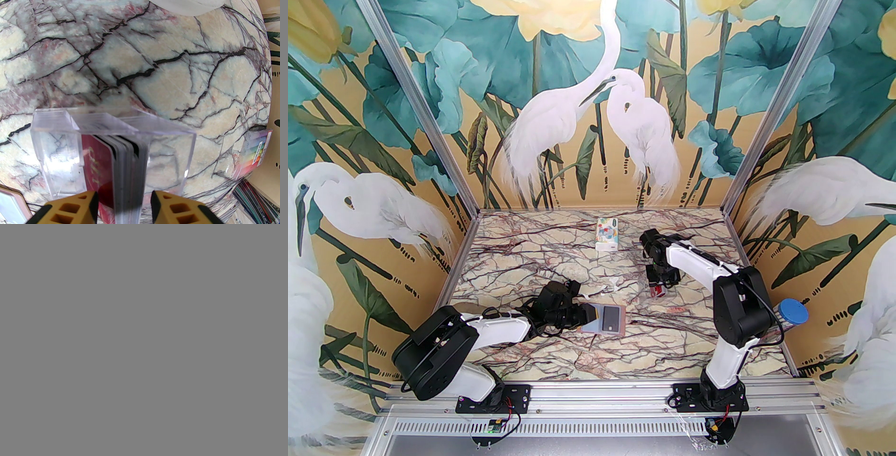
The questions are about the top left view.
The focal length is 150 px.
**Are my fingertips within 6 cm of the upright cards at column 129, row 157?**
Yes

